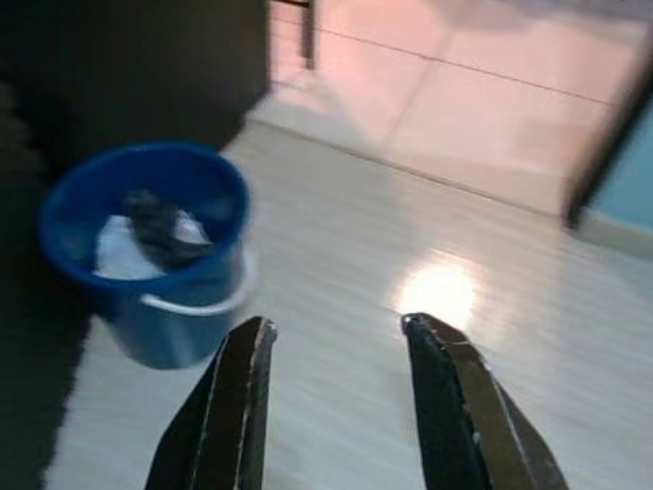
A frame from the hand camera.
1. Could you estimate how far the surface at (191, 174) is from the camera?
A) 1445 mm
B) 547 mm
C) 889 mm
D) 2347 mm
C
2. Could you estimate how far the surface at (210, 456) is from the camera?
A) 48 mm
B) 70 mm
B
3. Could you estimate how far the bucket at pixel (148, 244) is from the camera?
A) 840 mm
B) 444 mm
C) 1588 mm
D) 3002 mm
A
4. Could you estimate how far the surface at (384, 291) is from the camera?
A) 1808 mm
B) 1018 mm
B
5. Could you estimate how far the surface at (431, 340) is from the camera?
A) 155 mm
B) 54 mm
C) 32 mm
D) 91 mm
D
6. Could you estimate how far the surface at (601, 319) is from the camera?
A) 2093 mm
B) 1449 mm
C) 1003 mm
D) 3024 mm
C
